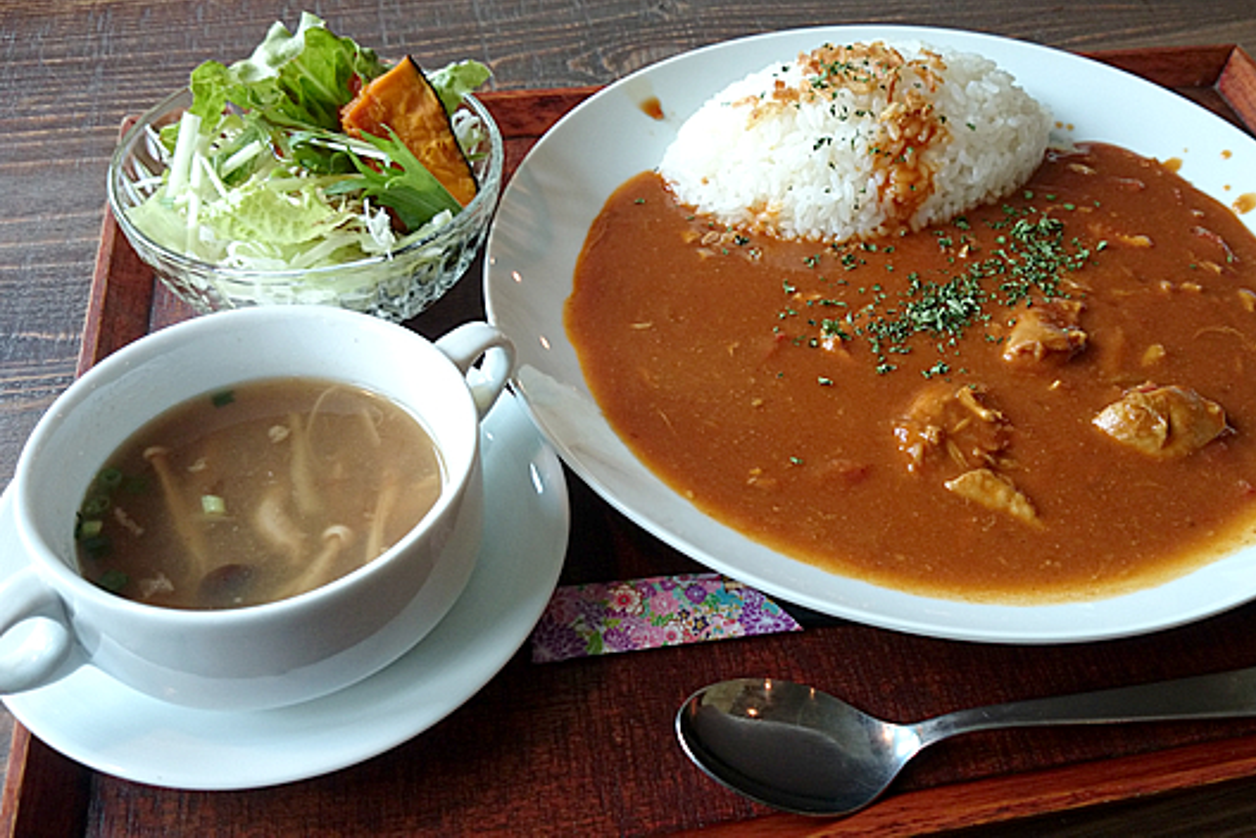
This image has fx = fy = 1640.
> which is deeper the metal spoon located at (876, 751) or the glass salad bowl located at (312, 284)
the glass salad bowl
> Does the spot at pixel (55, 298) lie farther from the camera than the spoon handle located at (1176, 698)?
yes
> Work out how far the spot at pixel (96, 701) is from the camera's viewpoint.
approximately 384 mm
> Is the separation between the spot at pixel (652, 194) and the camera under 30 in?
yes
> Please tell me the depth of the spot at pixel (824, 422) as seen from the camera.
approximately 490 mm
